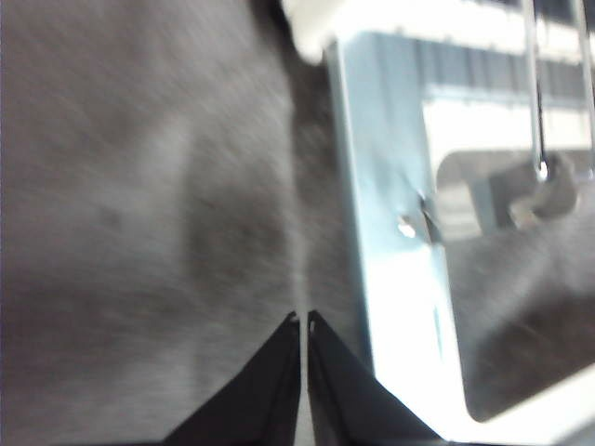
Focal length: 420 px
depth of the point at (274, 141)
[1] 5.7 inches
[2] 10.8 inches
[3] 1.6 inches
[4] 3.0 inches
-> 1
Next, the distance between the point at (101, 161) and the point at (235, 423).
[1] 4.8 inches
[2] 3.3 inches
-> 2
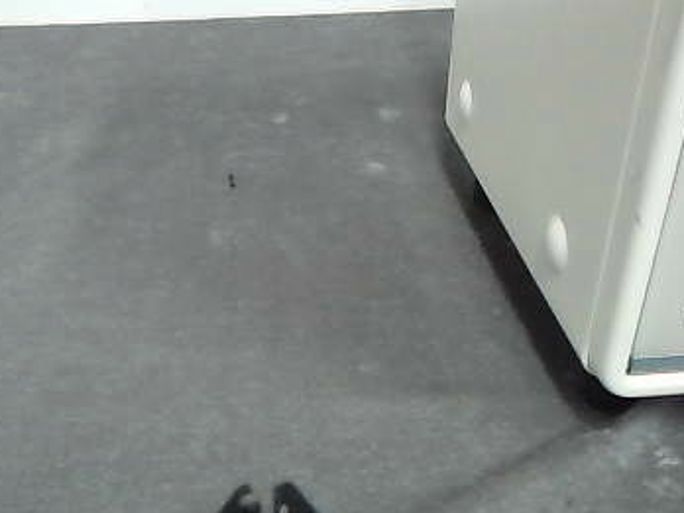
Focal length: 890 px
depth of the point at (274, 297)
[1] 29.9 inches
[2] 20.8 inches
[3] 10.0 inches
[4] 14.4 inches
-> 4
Next, the distance between the point at (398, 309) and the point at (295, 323).
[1] 6.7 inches
[2] 3.3 inches
[3] 0.8 inches
[4] 1.6 inches
-> 4
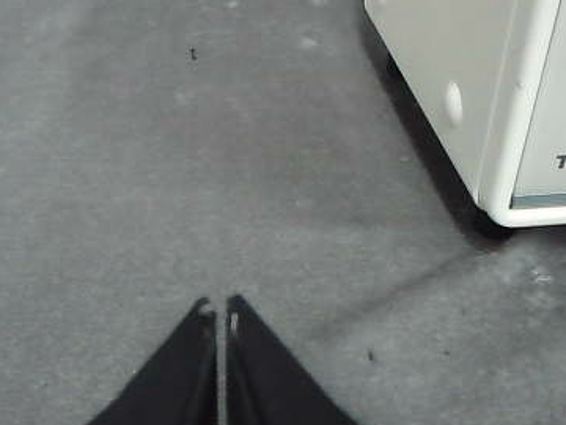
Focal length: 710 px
depth of the point at (354, 274)
[1] 11.6 inches
[2] 23.0 inches
-> 1
Next, the distance between the point at (14, 150) and the point at (324, 400).
[1] 21.2 inches
[2] 12.4 inches
-> 2
